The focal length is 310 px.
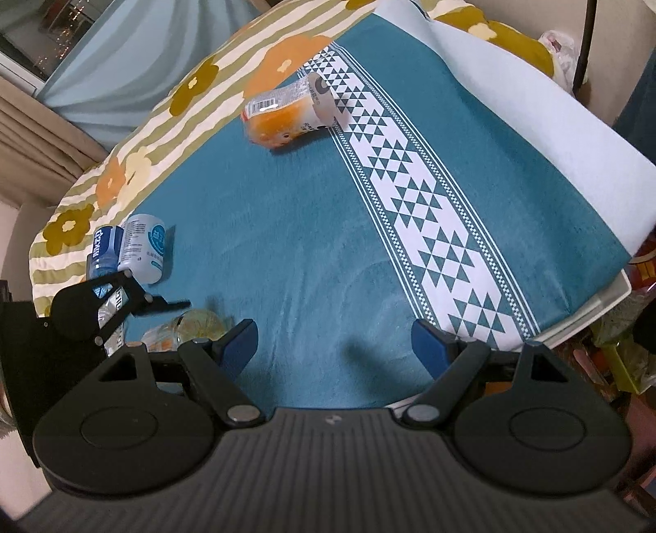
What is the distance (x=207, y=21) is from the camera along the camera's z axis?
106.9 centimetres

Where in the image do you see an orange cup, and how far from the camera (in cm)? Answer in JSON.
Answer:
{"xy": [286, 110], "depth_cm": 25.6}

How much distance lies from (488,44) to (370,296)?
208 mm

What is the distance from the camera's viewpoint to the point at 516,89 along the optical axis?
15.1 centimetres

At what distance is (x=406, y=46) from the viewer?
0.919ft

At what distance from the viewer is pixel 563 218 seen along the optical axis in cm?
14.2

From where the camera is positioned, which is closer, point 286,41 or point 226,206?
point 226,206

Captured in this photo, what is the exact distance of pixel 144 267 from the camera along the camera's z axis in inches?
12.32

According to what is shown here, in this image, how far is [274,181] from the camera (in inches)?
11.87

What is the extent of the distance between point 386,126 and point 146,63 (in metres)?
1.551

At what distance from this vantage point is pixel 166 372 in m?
0.078

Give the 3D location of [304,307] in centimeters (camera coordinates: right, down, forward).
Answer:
(-2.2, 4.1, 23.9)

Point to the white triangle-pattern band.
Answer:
[431, 204]

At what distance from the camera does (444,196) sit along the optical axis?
212 mm

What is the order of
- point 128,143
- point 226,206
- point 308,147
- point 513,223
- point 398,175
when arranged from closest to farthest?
1. point 513,223
2. point 398,175
3. point 308,147
4. point 226,206
5. point 128,143

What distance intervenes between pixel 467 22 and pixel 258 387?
0.613 meters

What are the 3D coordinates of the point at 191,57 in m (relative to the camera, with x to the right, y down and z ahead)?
(-0.717, -1.005, 1.193)

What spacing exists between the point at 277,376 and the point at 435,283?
142 millimetres

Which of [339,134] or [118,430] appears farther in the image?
[339,134]
